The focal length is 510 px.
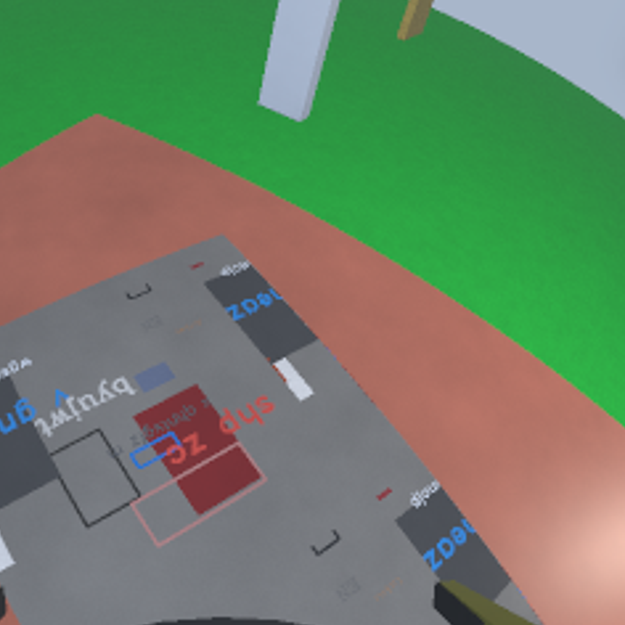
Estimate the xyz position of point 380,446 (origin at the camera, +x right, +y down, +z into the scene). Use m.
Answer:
(0.025, 0.048, 0.181)

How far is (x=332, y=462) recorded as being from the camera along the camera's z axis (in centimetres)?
17.2

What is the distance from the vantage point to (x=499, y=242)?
160.7 centimetres

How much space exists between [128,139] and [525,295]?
1395mm

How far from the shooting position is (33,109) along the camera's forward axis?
1490 millimetres

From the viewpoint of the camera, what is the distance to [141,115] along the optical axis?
5.154 feet

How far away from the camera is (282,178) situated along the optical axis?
4.900 feet

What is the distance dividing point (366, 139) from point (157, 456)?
179.3 centimetres

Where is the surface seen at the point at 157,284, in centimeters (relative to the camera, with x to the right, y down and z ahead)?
(-6.2, -1.2, 20.1)

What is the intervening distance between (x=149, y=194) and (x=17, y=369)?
0.14 metres

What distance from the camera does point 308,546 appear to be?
5.91 inches

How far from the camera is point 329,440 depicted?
17.7 cm

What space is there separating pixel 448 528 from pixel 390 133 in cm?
188.9

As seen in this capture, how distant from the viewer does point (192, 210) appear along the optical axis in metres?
0.27
